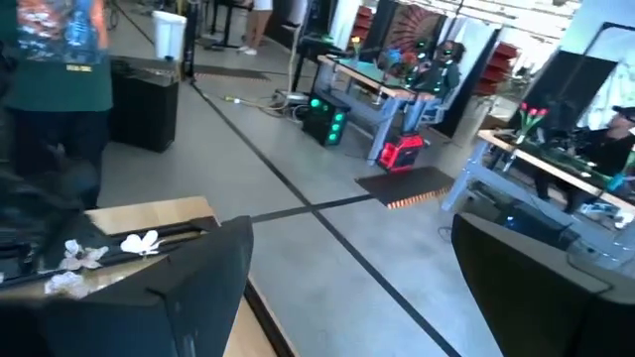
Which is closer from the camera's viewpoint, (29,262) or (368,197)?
(29,262)

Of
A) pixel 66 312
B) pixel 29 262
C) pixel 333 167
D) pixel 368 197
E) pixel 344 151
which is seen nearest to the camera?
pixel 66 312

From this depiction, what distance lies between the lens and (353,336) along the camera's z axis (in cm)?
165.3

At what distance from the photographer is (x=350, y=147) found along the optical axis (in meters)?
3.846

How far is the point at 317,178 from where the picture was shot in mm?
2992

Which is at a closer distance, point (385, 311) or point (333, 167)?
point (385, 311)

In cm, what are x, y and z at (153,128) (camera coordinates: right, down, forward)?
(-130.2, -38.9, 257.1)

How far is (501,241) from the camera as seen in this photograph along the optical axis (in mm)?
85

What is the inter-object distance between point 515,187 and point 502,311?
3088mm

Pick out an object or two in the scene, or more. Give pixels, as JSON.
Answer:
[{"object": "green shirt", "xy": [50, 59]}]

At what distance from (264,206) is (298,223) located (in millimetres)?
290

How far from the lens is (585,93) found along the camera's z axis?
2.616 meters

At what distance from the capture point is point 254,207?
2369 millimetres

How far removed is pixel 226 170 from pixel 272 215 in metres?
0.664

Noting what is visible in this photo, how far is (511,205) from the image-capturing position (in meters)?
2.512

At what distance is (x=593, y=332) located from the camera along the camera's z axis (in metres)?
0.057

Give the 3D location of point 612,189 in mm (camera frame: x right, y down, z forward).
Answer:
(2049, 90, 2213)

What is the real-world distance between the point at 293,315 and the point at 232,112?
2766 mm
